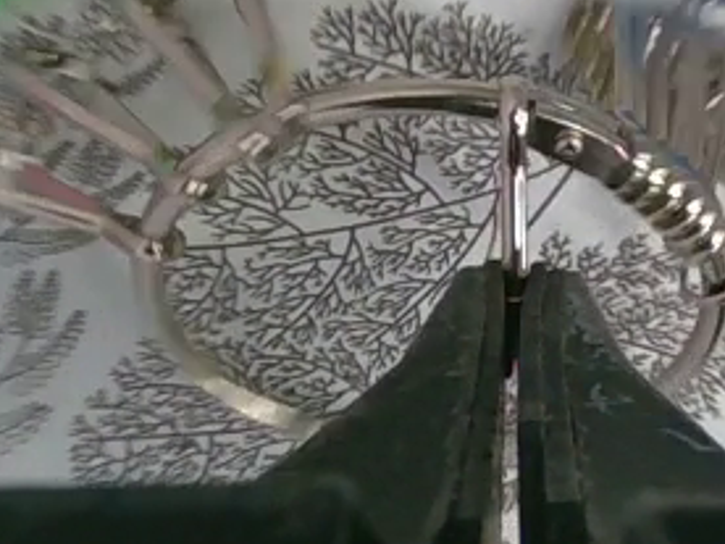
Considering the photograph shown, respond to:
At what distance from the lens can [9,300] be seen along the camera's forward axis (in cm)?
18.6

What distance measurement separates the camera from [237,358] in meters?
0.190

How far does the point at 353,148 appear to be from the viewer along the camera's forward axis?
173 millimetres

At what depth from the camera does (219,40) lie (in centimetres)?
16.6

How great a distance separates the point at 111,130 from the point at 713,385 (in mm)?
107

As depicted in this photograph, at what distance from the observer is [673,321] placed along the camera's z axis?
0.186 m

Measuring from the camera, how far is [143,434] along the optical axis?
0.645 ft

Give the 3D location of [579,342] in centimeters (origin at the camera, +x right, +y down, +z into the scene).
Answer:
(2.2, 0.7, 11.3)

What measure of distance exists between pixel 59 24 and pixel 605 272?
9.1 centimetres

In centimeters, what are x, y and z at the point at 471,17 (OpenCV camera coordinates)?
(1.6, -3.7, 16.4)

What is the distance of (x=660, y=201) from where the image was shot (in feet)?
0.507

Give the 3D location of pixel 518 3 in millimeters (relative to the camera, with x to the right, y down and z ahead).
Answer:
(23, -39, 162)

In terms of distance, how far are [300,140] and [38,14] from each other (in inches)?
1.59

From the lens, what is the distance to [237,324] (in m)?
0.187

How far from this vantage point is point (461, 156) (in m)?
0.173

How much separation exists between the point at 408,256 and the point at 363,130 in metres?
0.022
